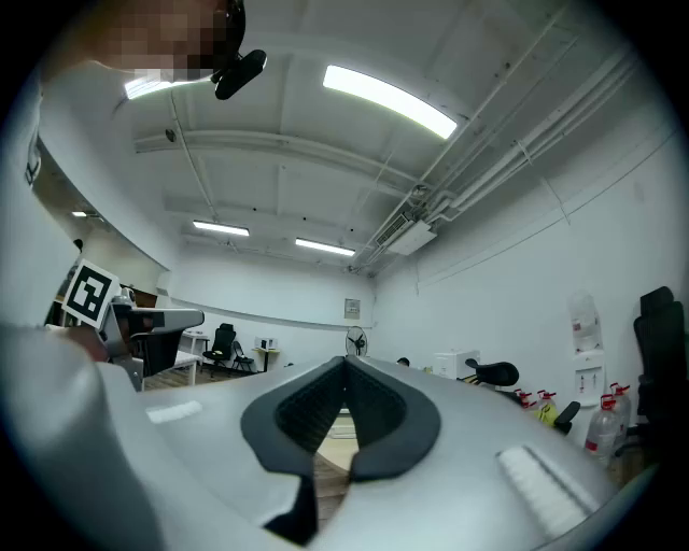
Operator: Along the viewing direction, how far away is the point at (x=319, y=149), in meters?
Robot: The distance between the lens and the point at (x=319, y=149) is 1.99 m.
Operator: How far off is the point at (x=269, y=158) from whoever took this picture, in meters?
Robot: From the viewpoint of this photo, the point at (x=269, y=158) is 1.97 m away.
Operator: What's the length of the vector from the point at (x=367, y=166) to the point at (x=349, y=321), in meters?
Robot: distance from the point at (x=367, y=166) to the point at (x=349, y=321) is roughly 3.73 m
